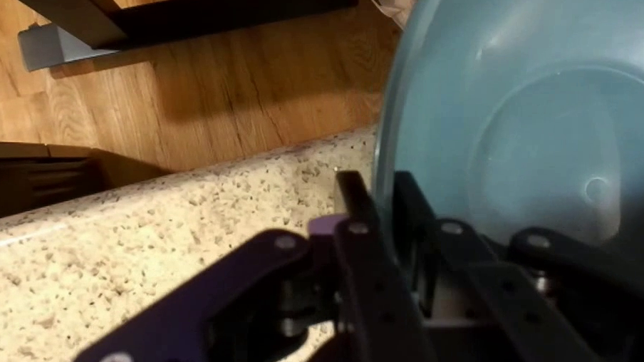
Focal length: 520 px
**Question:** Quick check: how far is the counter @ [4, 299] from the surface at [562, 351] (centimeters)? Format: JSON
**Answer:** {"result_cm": 26.0}

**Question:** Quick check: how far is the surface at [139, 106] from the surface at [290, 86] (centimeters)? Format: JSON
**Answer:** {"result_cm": 31.6}

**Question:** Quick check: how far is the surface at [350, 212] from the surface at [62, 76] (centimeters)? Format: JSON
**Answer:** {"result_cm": 106.7}

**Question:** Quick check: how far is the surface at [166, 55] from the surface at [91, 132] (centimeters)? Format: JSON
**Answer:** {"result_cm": 22.2}

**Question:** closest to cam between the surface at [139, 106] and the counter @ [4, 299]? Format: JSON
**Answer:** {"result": "counter @ [4, 299]"}

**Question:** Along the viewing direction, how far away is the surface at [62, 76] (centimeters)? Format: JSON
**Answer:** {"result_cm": 102.9}

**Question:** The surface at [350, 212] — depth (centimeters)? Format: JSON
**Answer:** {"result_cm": 13.6}

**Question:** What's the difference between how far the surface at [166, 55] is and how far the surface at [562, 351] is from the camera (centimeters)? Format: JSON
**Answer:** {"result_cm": 97.0}

